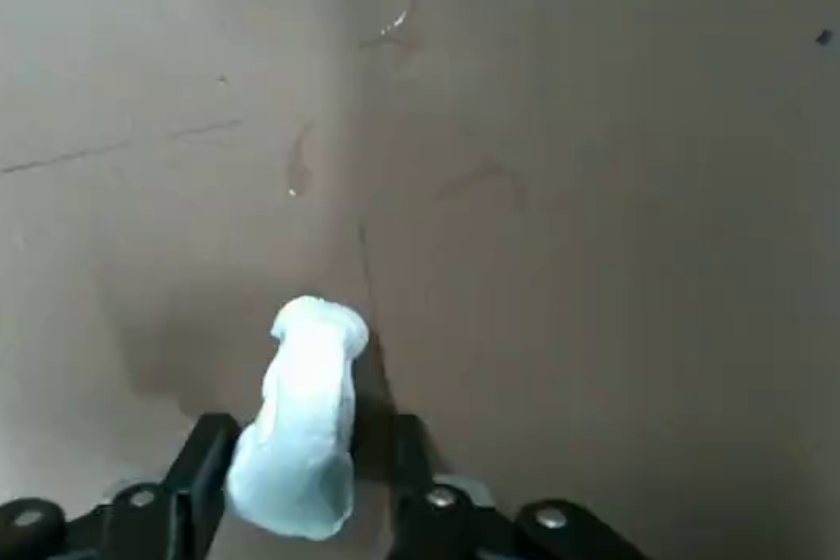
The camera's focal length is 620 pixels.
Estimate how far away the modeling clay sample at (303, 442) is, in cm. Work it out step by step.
Real size ≈ 5.3 cm
Endpoints: (278, 535), (341, 303)
Size in pixels = √((341 − 278)² + (535 − 303)²) = 240 px
Depth = focal length × real size / size in pixels = 620 × 5.3 / 240 = 13.7 cm
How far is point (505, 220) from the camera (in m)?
0.15
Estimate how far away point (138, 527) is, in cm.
9.8
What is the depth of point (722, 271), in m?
0.15
